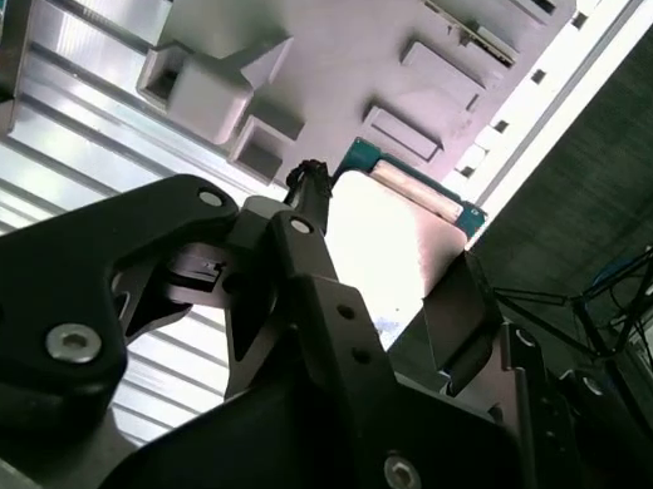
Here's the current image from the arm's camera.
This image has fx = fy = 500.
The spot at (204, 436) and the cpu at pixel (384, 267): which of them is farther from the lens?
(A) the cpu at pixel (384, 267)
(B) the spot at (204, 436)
A
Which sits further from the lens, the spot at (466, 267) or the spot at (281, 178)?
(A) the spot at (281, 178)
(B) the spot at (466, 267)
A
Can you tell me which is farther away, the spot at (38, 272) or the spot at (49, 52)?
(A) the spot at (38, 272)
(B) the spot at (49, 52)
B
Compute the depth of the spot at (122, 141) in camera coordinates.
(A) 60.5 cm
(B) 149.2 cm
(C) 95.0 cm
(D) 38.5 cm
D
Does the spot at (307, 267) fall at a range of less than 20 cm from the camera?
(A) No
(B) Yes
B
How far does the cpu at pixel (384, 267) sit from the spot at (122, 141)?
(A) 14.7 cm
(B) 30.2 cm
B
